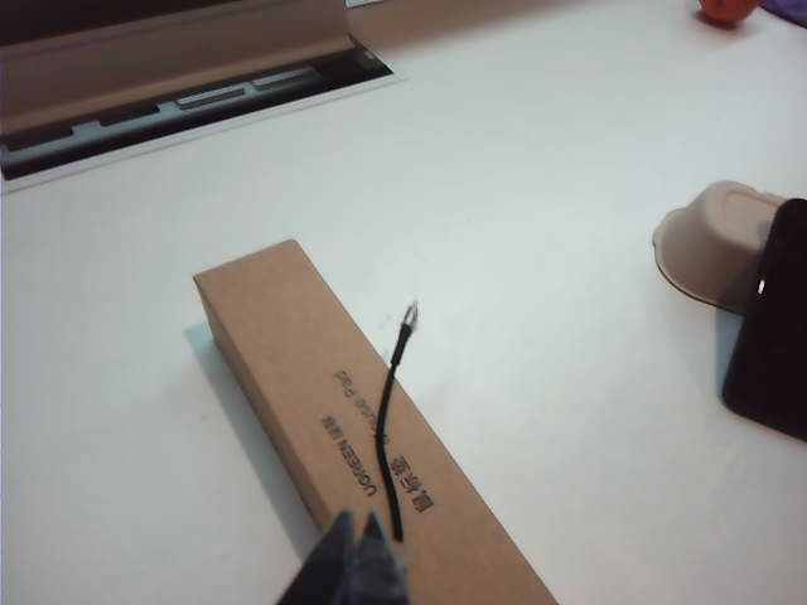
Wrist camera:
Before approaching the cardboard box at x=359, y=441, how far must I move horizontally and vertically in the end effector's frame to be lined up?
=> left: 0.8in / down: 4.7in
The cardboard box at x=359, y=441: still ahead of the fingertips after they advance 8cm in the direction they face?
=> yep
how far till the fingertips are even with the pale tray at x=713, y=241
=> 13.8in
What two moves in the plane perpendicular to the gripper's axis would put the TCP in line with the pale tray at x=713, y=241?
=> right: 9.3in / down: 3.7in
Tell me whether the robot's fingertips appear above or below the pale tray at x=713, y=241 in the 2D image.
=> below
